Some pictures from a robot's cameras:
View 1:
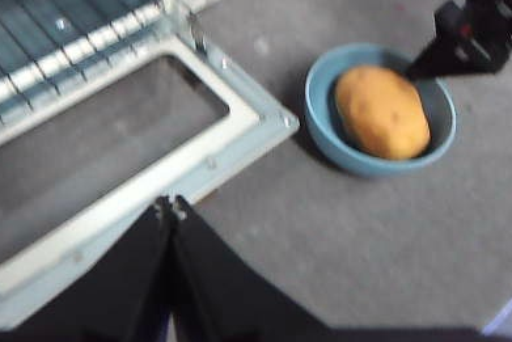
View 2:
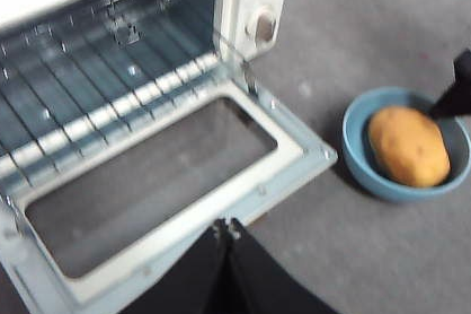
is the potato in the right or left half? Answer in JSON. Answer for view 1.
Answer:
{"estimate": "right"}
